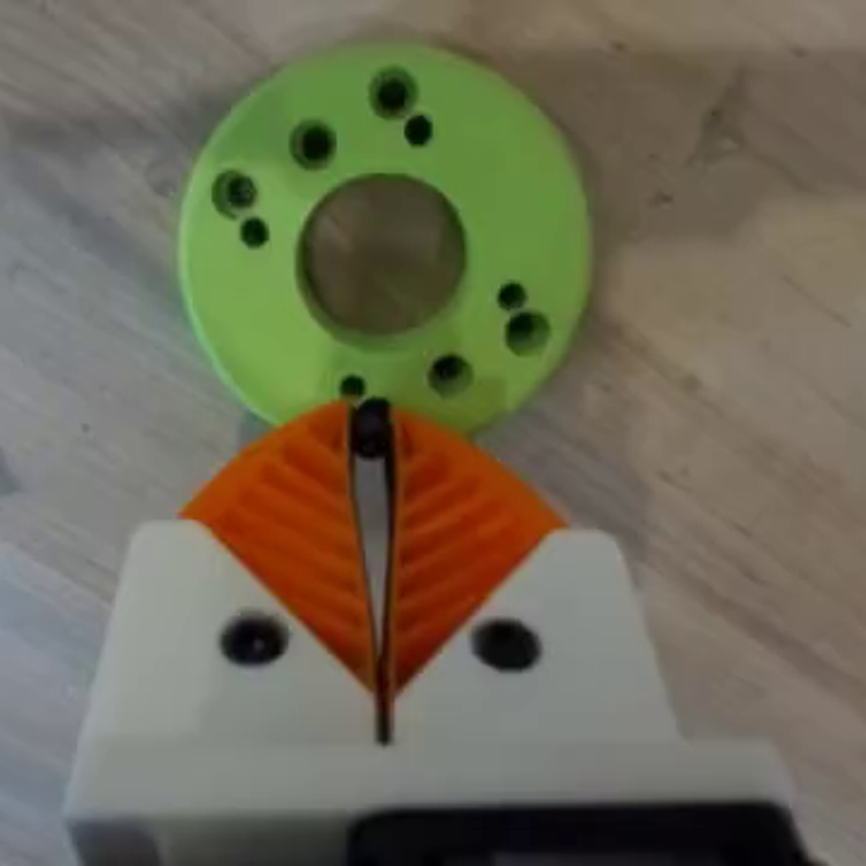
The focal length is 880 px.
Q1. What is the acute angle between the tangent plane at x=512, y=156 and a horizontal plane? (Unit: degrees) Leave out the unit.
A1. 3

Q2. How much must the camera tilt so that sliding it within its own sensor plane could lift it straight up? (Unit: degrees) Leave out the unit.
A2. 72

